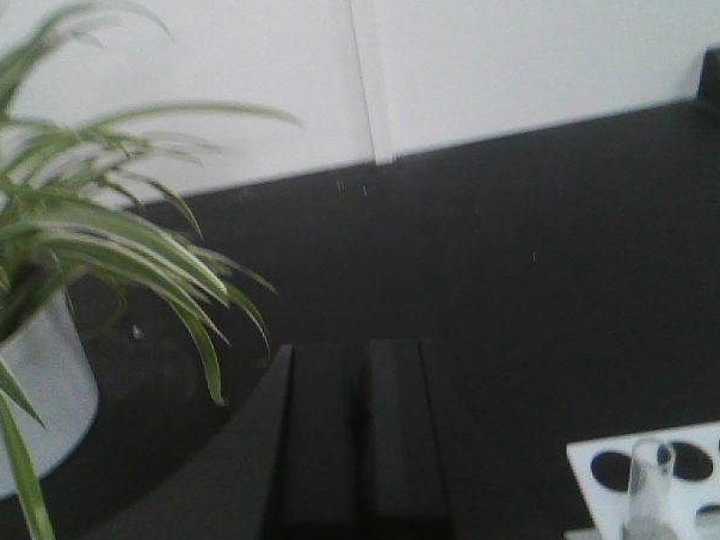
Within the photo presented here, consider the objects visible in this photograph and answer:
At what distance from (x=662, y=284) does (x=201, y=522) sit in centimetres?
54.1

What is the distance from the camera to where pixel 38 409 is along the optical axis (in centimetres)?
43.1

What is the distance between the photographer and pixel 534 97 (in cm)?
78.4

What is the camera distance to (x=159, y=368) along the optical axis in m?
0.542

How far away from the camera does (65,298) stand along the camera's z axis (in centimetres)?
45.4

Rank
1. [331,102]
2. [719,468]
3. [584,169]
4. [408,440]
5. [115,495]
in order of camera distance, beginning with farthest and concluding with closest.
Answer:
1. [331,102]
2. [584,169]
3. [115,495]
4. [719,468]
5. [408,440]

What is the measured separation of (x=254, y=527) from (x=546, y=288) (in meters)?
0.514

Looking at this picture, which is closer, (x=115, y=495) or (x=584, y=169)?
(x=115, y=495)

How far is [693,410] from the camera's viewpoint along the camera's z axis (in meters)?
0.425

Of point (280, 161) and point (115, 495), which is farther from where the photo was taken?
point (280, 161)

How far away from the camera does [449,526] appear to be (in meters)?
0.070

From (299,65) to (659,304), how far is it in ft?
1.588

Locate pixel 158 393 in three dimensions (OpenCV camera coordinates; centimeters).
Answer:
(-17.4, 10.7, 51.7)

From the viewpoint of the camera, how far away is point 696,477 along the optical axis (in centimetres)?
28.8

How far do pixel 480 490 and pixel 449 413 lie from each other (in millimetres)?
17

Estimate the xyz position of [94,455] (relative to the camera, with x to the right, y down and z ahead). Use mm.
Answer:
(-208, 145, 472)

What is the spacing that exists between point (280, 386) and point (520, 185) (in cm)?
63.7

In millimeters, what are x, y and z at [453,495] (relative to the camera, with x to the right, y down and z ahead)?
(11, 27, 74)

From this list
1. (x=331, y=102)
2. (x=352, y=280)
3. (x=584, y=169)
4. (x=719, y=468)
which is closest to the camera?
(x=719, y=468)

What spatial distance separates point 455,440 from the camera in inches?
3.38

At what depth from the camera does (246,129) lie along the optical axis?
0.766m

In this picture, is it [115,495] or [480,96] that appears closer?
[115,495]

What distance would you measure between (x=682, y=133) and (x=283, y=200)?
504mm
